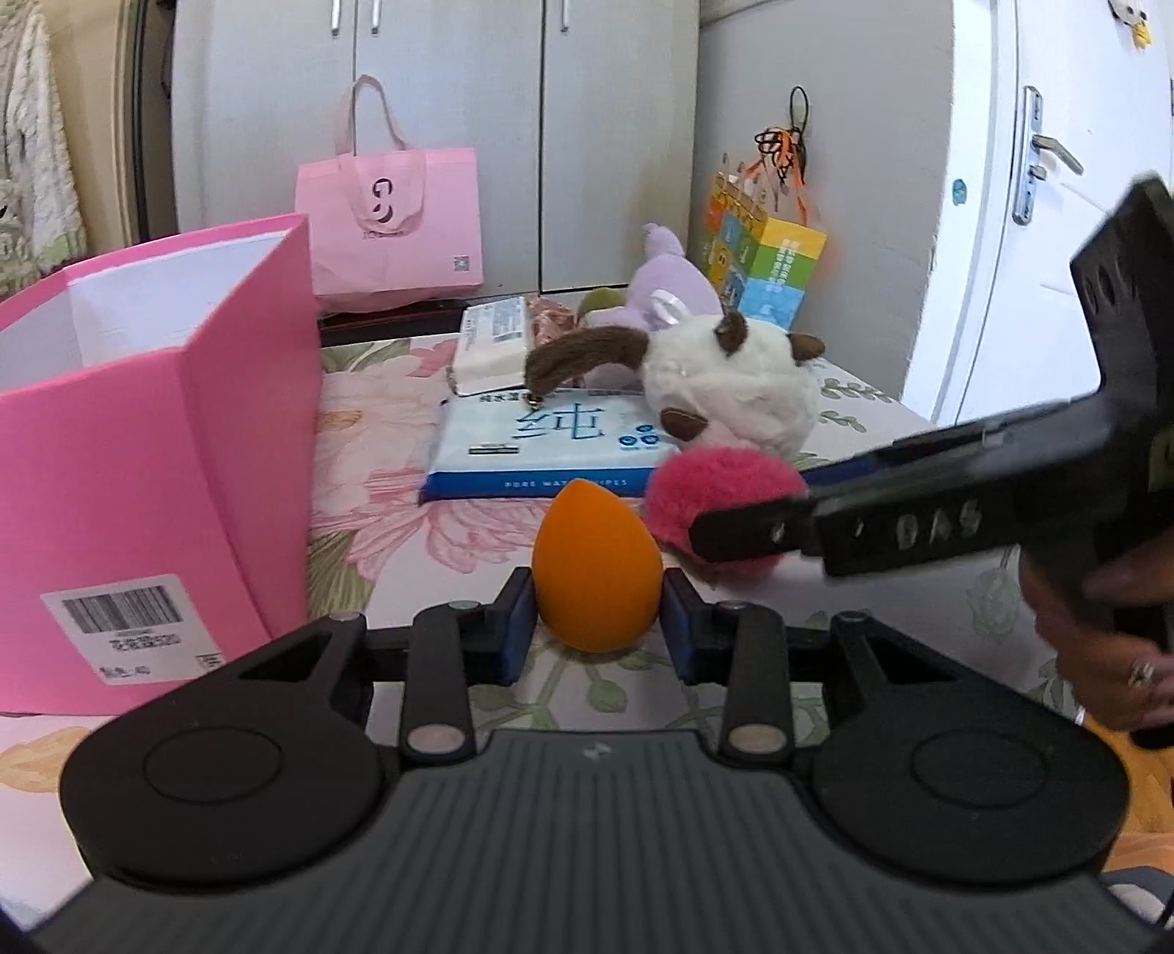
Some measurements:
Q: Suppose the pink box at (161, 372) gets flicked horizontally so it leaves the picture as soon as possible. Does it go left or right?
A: left
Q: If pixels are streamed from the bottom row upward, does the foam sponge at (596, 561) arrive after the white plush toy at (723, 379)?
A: no
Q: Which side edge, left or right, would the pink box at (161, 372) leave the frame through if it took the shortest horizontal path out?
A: left
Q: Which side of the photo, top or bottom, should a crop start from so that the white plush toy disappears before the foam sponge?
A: top
